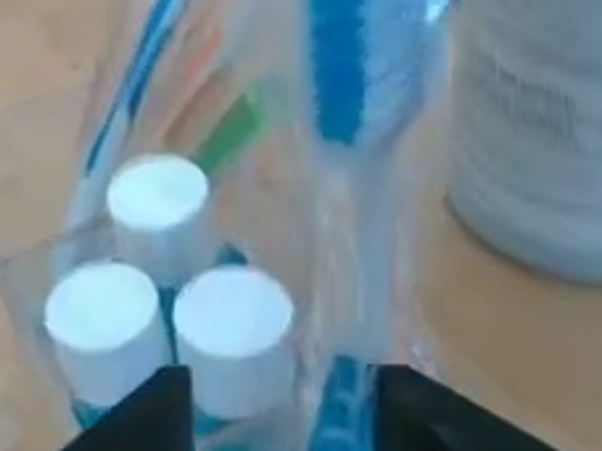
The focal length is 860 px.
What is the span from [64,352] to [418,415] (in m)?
0.089

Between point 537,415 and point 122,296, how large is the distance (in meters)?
0.145

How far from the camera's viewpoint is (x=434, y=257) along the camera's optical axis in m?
0.303

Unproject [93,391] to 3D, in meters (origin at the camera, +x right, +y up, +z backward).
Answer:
(-0.040, -0.032, -0.162)

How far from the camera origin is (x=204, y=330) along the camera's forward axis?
156 millimetres

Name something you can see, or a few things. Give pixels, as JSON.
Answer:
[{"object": "wrapped blue toothbrush", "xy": [347, 170]}]

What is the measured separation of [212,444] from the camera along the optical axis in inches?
6.23

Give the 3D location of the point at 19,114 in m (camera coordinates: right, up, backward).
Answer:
(-0.124, 0.049, -0.366)

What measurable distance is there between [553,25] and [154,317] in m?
0.140

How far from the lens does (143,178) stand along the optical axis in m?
0.185

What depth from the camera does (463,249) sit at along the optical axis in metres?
0.305

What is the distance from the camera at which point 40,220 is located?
31.7 centimetres

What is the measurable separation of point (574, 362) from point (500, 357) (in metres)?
0.022

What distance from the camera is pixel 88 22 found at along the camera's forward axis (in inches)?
16.63

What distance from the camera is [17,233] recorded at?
12.27 inches
